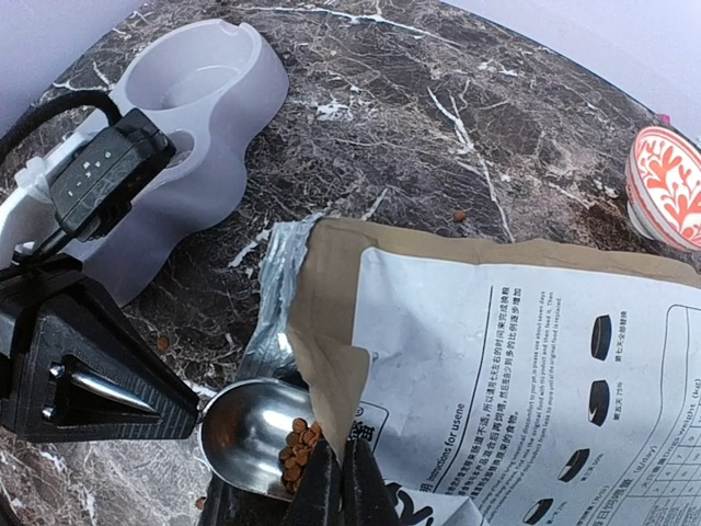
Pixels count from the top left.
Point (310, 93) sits 31.9 cm from the camera.
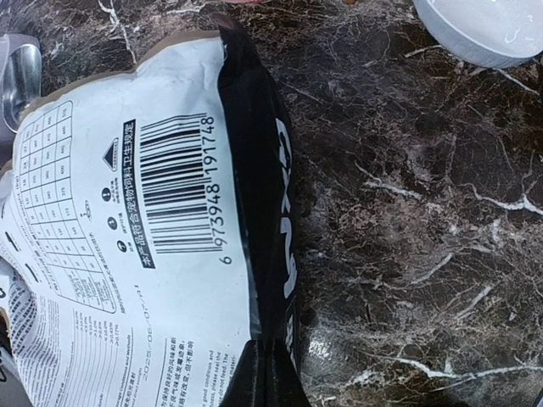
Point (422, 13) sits 16.1 cm from the camera.
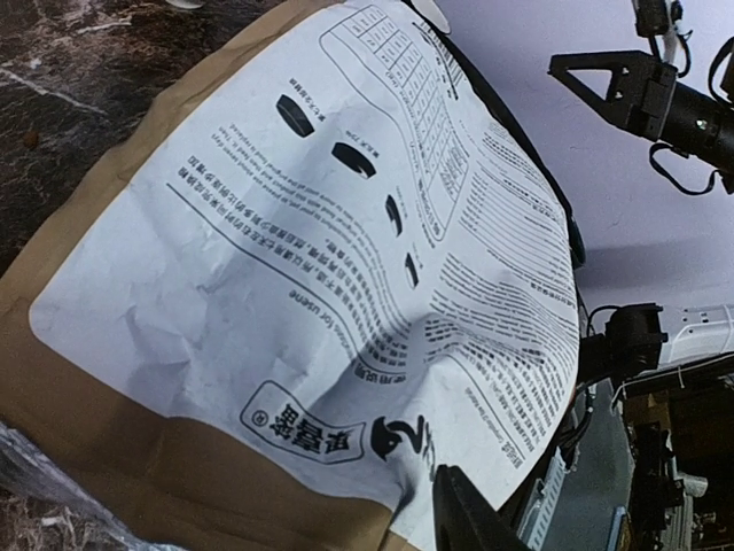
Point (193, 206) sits 11.7 cm from the camera.
